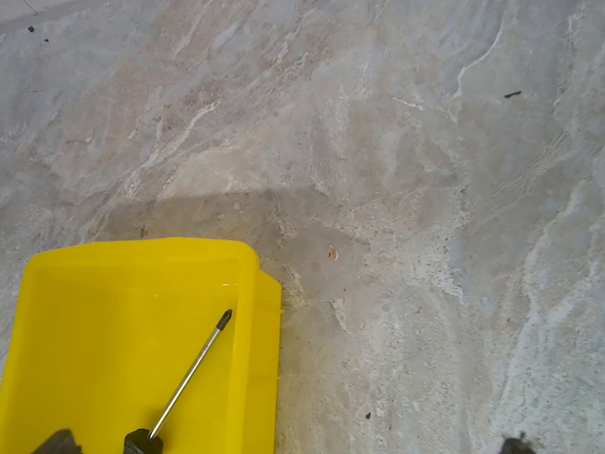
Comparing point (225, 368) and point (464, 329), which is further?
point (225, 368)

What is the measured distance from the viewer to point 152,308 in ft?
1.039

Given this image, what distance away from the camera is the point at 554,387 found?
227 millimetres

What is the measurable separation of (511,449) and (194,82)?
0.376m

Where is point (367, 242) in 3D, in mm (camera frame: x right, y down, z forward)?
(47, 11, 285)

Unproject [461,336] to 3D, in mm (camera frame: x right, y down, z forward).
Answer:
(101, 66, 249)

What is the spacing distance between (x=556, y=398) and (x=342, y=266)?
0.486 feet

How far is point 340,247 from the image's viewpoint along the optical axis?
29.0cm

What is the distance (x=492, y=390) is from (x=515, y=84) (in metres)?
0.199

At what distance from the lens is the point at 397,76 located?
0.317 meters

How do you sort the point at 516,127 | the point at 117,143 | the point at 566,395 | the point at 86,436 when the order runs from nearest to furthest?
1. the point at 566,395
2. the point at 516,127
3. the point at 86,436
4. the point at 117,143

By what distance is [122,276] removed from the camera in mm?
289

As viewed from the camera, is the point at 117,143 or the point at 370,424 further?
the point at 117,143

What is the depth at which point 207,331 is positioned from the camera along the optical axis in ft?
0.977

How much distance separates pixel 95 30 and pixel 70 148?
0.141m

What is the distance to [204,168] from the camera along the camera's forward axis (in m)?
0.350

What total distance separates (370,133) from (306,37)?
11.6cm

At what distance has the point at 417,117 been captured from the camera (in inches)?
11.85

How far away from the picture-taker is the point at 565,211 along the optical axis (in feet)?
0.824

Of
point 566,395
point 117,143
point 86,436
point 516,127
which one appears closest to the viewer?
point 566,395

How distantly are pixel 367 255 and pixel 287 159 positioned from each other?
0.102 metres

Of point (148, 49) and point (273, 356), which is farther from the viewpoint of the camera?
point (148, 49)

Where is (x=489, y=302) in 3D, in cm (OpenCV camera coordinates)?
(12.0, 4.6, 25.0)
